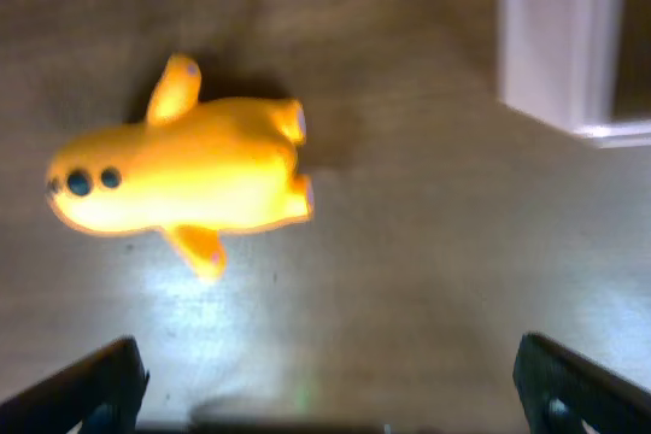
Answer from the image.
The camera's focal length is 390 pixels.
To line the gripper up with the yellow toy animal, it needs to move 2.6 inches to the left.
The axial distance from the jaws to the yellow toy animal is 3.9 inches.
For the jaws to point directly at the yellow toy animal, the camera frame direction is up.
